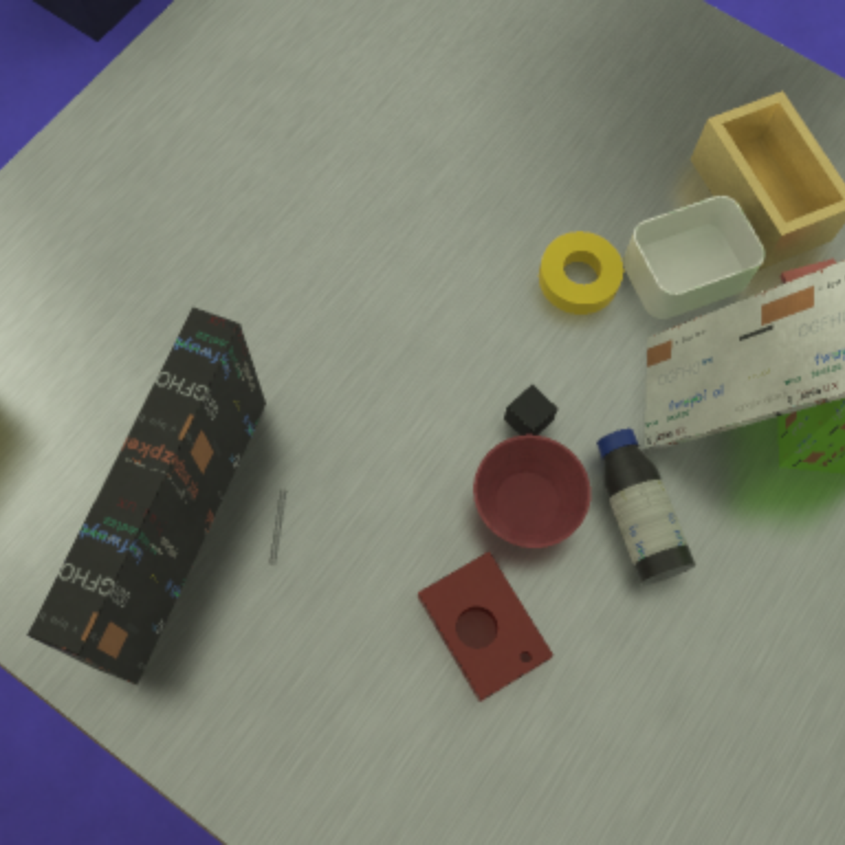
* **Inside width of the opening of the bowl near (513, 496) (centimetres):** 8.3 centimetres
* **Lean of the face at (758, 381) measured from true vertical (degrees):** 35°
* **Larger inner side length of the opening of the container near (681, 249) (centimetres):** 9.2 centimetres
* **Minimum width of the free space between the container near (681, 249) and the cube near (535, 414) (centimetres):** 12.8 centimetres
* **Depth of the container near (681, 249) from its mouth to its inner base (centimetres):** 4.3 centimetres
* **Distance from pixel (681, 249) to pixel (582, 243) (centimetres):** 9.0 centimetres
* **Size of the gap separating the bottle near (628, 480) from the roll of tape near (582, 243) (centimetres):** 11.5 centimetres
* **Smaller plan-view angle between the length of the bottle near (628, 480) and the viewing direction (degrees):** 20°
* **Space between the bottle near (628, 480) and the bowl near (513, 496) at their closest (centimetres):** 1.7 centimetres
